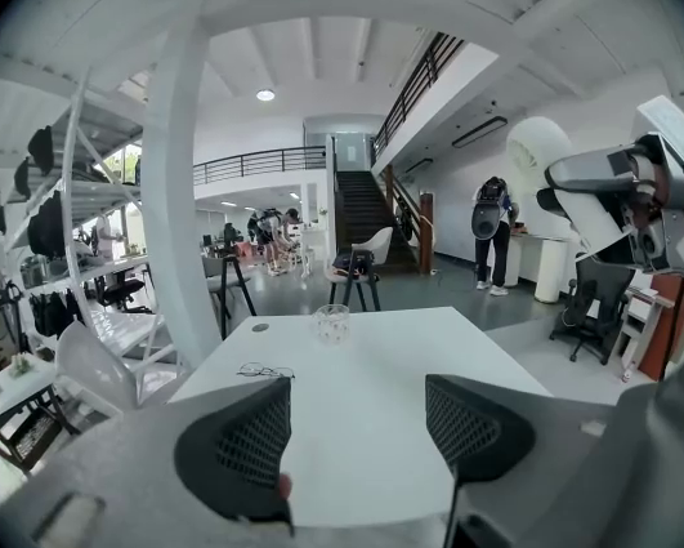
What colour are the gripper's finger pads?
The finger pads are black.
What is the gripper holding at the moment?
The gripper isn't holding anything; its jaws are open and empty.
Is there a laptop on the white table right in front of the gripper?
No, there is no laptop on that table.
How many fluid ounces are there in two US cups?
There are 16 US fluid ounces in two US cups.
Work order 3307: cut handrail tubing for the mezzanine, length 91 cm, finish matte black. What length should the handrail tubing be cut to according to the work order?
The tubing should be cut to 91 cm.
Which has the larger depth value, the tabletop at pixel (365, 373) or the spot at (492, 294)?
spot at (492, 294)
